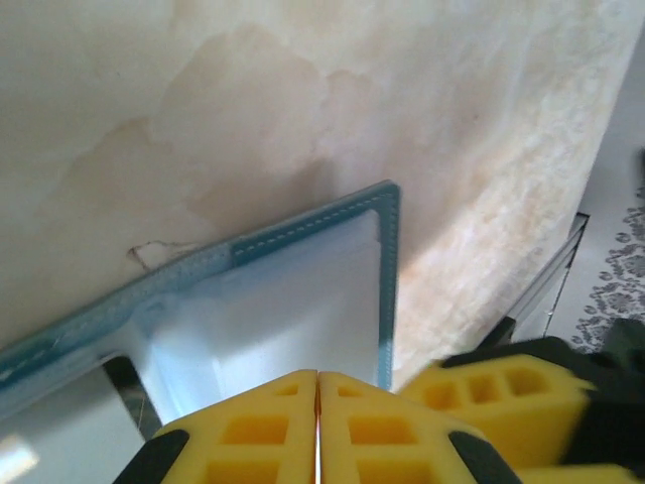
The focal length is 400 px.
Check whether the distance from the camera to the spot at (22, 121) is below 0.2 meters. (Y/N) Y
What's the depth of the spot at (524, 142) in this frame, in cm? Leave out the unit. 23.7
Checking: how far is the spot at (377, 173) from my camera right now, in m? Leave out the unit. 0.142
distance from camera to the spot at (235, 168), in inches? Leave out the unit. 3.9
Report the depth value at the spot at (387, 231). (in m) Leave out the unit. 0.158
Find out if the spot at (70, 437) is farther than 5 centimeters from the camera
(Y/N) Y
